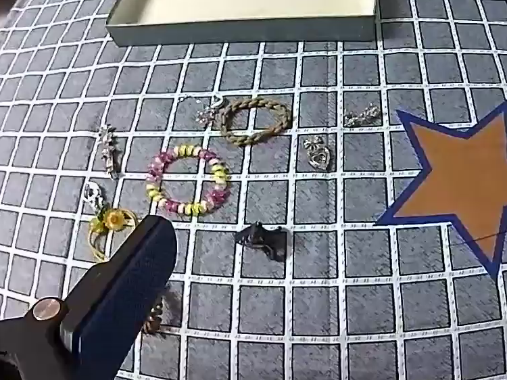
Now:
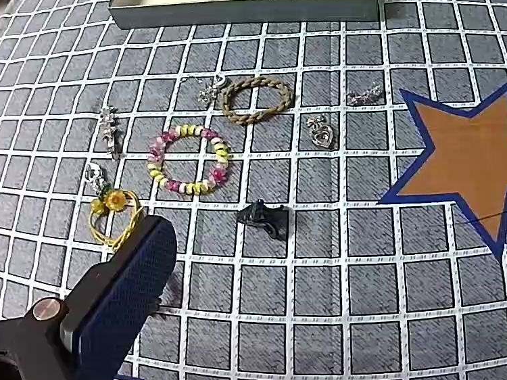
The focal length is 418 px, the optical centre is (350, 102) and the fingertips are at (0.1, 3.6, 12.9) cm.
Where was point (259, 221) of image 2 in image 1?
[257, 243]
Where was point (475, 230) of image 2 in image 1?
[471, 251]
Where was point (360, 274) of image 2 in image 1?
[357, 295]
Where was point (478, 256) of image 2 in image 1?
[474, 276]
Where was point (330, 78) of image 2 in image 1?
[327, 99]
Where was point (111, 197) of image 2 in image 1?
[110, 217]
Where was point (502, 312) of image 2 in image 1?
[497, 331]
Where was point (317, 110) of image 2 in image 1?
[314, 131]
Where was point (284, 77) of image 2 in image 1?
[282, 98]
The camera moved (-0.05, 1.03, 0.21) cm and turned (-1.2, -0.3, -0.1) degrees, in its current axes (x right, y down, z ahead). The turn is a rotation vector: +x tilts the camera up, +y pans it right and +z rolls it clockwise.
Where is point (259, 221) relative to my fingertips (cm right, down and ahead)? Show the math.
Match in image 1: (257, 243)
Lens distortion: too large to triangulate
Depth by eye ≈ 28.7 cm
Right of the camera ≈ -6.5 cm
Down from the camera ≈ 8.6 cm
From the fingertips = (right, down, depth) - fingertips = (-6.5, 8.6, 28.7) - (0.1, 3.6, 12.9) = (-6.6, 5.0, 15.8) cm
Between the fingers? no
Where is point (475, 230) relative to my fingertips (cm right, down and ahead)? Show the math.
Match in image 1: (471, 251)
Lens distortion: too large to triangulate
Depth by eye ≈ 29.1 cm
Right of the camera ≈ 9.4 cm
Down from the camera ≈ 9.6 cm
From the fingertips = (right, down, depth) - fingertips = (9.4, 9.6, 29.1) - (0.1, 3.6, 12.9) = (9.3, 6.0, 16.2) cm
Between the fingers? no
